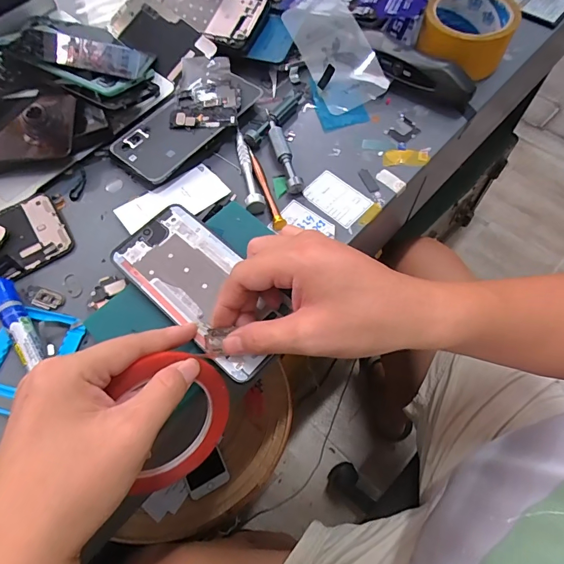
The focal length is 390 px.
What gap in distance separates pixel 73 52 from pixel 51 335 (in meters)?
0.359

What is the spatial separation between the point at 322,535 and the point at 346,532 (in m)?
0.034

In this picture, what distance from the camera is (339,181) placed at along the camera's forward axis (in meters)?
0.385

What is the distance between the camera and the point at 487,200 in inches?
48.67

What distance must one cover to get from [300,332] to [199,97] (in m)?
0.305

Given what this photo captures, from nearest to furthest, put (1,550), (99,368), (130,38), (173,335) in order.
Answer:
(1,550) < (99,368) < (173,335) < (130,38)

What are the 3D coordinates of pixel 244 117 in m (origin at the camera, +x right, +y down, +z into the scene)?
(-0.040, -0.173, 0.416)

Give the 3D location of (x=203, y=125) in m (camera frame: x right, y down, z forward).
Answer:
(-0.080, -0.161, 0.403)

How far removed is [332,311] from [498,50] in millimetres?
369

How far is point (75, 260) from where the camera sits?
1.177 feet

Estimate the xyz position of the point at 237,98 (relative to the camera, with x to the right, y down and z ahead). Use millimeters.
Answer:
(-46, -192, 411)

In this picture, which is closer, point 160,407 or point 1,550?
point 1,550

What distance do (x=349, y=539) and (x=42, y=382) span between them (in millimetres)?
449

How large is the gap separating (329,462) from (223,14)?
2.981 ft

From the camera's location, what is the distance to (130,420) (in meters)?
0.212

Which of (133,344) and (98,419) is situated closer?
(98,419)

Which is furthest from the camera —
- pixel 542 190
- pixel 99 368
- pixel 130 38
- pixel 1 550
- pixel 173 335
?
pixel 542 190

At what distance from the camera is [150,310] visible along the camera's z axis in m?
0.312

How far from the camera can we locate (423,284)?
0.858 feet

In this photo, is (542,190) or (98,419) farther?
(542,190)

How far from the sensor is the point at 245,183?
383 mm

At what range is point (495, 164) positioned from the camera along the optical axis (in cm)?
92.7

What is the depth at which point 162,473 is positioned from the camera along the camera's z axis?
0.286 metres
